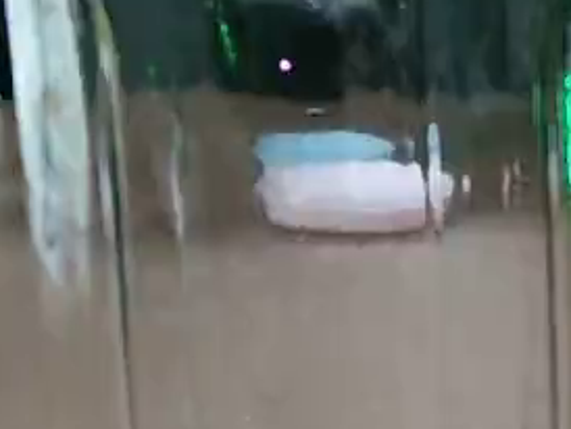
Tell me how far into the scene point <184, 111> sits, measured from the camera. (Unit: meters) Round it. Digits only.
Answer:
0.11
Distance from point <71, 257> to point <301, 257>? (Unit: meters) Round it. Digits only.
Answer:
0.03
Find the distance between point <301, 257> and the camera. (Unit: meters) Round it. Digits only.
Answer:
0.11
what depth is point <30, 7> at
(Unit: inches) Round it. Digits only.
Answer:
4
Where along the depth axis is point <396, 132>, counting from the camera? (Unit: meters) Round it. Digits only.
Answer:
0.11
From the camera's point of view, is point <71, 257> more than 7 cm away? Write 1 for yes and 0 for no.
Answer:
1
